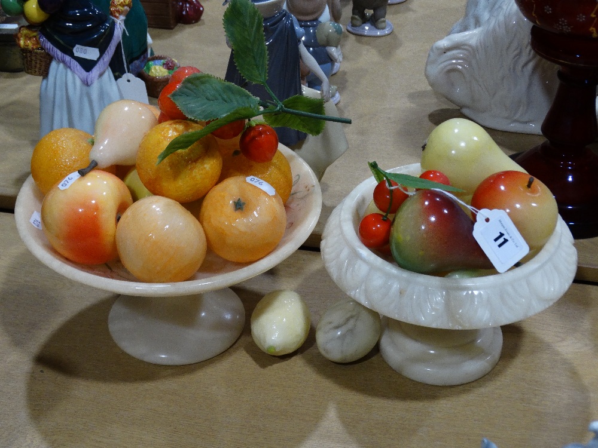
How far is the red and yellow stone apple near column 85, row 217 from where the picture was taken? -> 0.758 metres
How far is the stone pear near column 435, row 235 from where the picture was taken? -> 0.736 metres
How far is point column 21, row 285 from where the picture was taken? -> 0.966 metres
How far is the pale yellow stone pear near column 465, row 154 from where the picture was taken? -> 0.811 metres
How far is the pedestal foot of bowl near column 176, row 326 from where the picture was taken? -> 0.863 metres
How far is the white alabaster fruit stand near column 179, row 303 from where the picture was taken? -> 0.868 metres
